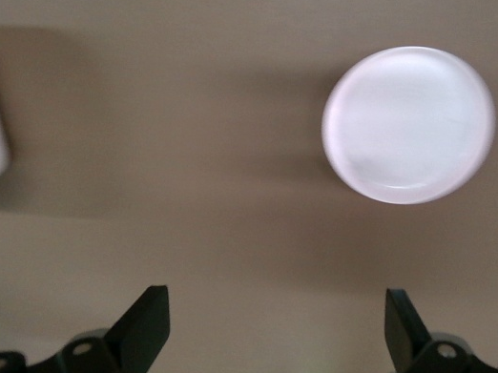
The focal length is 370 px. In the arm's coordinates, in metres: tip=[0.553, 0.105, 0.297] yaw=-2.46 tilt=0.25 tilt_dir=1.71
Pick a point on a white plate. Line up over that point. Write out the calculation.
White plate: pixel (407, 128)
Spot straight below the gripper: (324, 134)
Offset right in the image: about 0.096 m
Offset up in the image: about 0.004 m
Image right, in the arm's axes = (cos(yaw), sin(yaw)) = (cos(-2.46), sin(-2.46)) = (-0.777, -0.630)
Image up, in the arm's axes = (-sin(yaw), cos(yaw)) = (0.630, -0.777)
Move = offset right * image right + offset up * image up = 0.096 * (-0.777, -0.630) + 0.004 * (0.630, -0.777) = (-0.072, -0.064) m
New position = tip + move = (0.553, 0.105) + (-0.072, -0.064) = (0.481, 0.041) m
Length of the move = sqrt((-0.072)^2 + (-0.064)^2) = 0.096 m
Lined up to begin with (within 0.02 m)? 0.096 >= 0.02, so no
